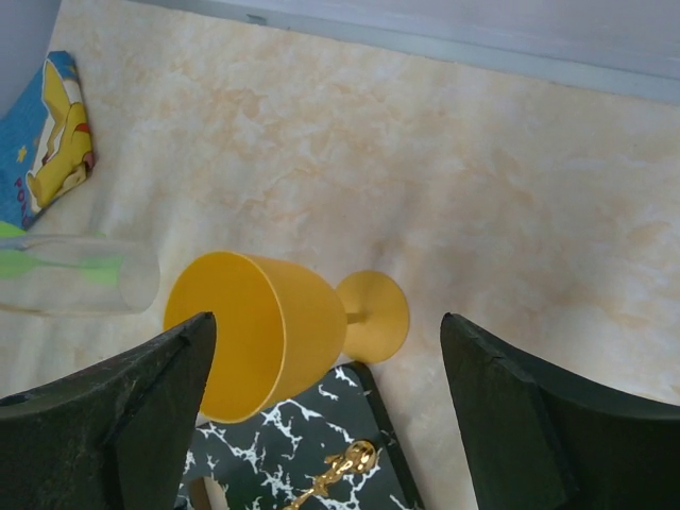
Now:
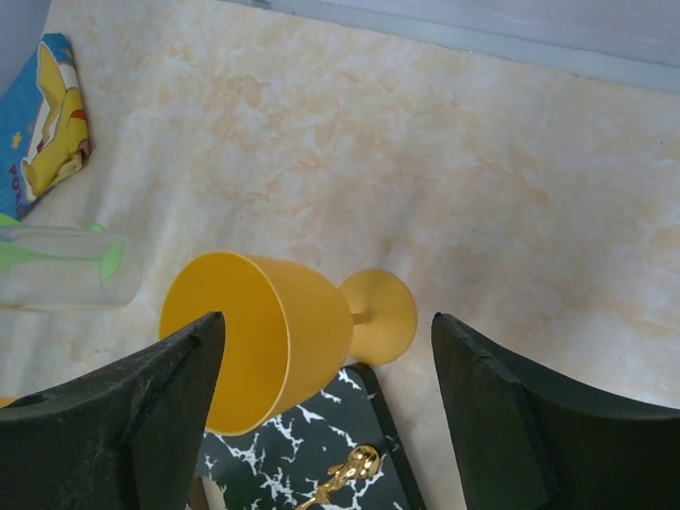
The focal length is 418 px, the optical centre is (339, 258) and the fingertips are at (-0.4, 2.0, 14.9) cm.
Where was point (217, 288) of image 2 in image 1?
[216, 288]
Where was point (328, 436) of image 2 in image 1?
[326, 432]
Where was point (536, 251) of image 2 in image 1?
[520, 249]
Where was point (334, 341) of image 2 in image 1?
[329, 339]
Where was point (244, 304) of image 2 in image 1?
[243, 303]
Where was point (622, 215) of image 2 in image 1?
[600, 213]
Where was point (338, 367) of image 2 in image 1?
[332, 362]
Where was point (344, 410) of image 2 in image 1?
[341, 407]
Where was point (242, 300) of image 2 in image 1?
[241, 299]
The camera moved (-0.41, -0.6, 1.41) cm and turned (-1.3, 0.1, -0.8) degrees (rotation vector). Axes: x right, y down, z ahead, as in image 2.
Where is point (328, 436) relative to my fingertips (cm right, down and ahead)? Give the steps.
Same point in image 1: (326, 432)
Lens distortion: small
With the camera's turn undone = (326, 432) rotated by (1.3, -0.1, 0.8) degrees = (323, 421)
Parallax in y = 421 - 436 = -15 px
Pixels from centre = 421 - 258 = 163 px
Depth = (focal length × move down - pixels from centre × move ahead) / parallax = (418 × (-0.6) - 163 × 1.41) / (-15) = (-250.8 - 229.83) / (-15) = -480.63 / (-15) = 32.0 cm
Right of the camera = (x - centre x) × depth / focal length = (328 - 339) × 32.0 / 418 = -0.8 cm
Down from the camera = (y - centre y) × depth / focal length = (436 - 258) × 32.0 / 418 = 13.6 cm
Offset = (right, down, depth) - fingertips = (-0.8, 13.6, 32.0) - (-0.4, 2.0, 14.9) = (-0.4, 11.6, 17.1) cm
Between the fingers? no
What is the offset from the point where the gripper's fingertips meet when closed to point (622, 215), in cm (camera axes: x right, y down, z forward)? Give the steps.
Same point in image 1: (600, 213)
Lens distortion: small
With the camera's turn undone = (600, 213) rotated by (1.3, -0.1, 0.8) degrees = (600, 207)
Parallax in x = 600 - 622 = -22 px
Pixels from centre = 600 - 339 = 261 px
Depth = (focal length × move right - pixels from centre × move ahead) / parallax = (418 × (-0.41) - 261 × 1.41) / (-22) = (-171.38 - 368.01) / (-22) = -539.39 / (-22) = 24.5 cm
Right of the camera ≈ 16.8 cm
Down from the camera ≈ -2.6 cm
Offset = (right, down, depth) - fingertips = (16.8, -2.6, 24.5) - (-0.4, 2.0, 14.9) = (17.2, -4.6, 9.6) cm
Between the fingers? no
